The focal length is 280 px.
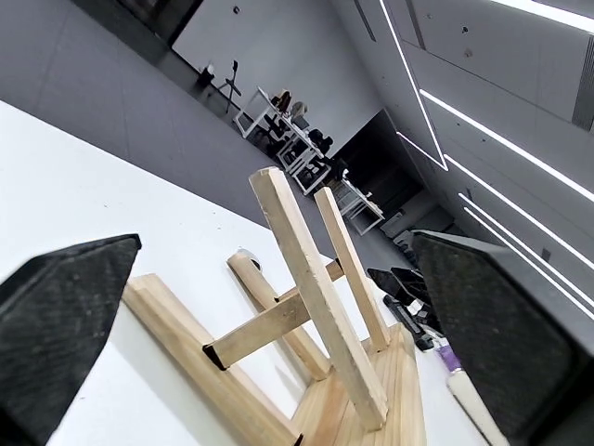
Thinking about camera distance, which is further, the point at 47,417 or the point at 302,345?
the point at 302,345

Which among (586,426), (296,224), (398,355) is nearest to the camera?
(586,426)

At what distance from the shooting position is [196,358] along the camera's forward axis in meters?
0.227

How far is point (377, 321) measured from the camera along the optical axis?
13.59 inches

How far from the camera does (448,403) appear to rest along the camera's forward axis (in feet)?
2.161

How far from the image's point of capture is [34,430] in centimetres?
6.0

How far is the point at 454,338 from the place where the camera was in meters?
0.081

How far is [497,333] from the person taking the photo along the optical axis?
0.220 ft

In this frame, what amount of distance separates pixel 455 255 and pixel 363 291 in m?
0.278

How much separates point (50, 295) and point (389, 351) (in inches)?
13.27

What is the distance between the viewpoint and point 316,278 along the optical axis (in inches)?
7.74

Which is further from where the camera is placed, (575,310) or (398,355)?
(398,355)

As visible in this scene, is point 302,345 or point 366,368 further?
point 302,345

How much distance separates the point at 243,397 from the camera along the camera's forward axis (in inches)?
8.71

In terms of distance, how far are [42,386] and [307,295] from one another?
0.151 meters

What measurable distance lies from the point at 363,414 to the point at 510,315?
0.187 metres

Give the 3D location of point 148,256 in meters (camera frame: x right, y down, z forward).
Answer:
(-0.150, 0.024, 0.290)

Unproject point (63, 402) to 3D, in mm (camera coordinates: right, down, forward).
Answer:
(-57, 42, 69)

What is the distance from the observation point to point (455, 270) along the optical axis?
78mm

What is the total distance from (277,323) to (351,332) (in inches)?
2.29

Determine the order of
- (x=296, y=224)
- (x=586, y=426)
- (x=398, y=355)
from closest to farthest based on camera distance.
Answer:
(x=586, y=426)
(x=296, y=224)
(x=398, y=355)

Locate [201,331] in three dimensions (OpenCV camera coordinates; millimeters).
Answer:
(-81, 86, 249)

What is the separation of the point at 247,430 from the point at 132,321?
125 millimetres
